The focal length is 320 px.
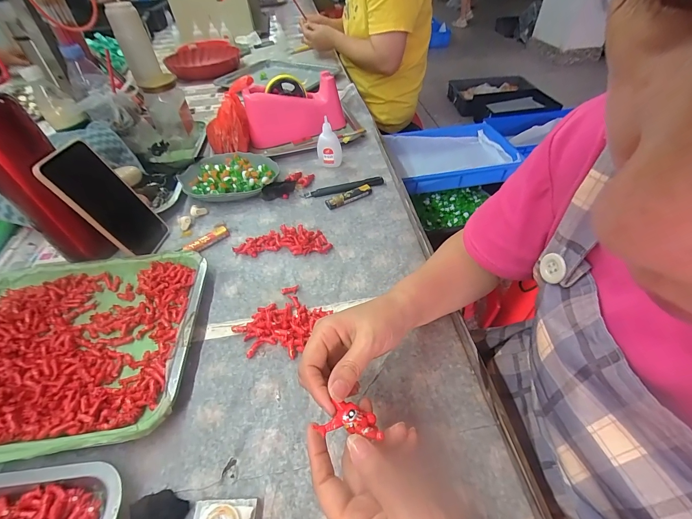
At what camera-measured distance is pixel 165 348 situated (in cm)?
35.9

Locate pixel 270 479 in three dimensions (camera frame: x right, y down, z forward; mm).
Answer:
(-66, 192, 281)

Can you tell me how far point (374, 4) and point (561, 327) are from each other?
0.976 meters

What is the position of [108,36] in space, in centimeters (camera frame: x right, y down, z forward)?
(-78.9, -74.0, 106.8)

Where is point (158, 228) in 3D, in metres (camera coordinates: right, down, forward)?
(-0.294, -0.048, 0.506)

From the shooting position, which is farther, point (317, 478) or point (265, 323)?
point (265, 323)

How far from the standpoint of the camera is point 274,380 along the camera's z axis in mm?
341

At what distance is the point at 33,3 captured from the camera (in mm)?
545

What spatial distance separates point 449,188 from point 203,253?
634 millimetres

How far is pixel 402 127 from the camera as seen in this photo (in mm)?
1175

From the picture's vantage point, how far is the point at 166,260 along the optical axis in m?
0.446

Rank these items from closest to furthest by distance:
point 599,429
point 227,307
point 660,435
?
1. point 660,435
2. point 599,429
3. point 227,307

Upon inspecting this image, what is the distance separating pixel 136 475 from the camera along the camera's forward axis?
0.289m

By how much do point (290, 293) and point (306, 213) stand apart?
0.523ft

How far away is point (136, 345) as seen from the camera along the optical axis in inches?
14.81

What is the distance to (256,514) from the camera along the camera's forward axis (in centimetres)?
26.2

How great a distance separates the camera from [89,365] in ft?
1.144

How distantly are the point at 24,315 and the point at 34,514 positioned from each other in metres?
0.236

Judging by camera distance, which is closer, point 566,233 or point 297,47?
point 566,233

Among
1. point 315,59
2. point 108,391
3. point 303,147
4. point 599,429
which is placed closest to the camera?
point 599,429

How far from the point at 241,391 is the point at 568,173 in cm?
35.1

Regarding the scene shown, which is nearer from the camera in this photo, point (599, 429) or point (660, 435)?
point (660, 435)

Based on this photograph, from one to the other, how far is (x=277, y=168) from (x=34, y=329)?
1.326 feet
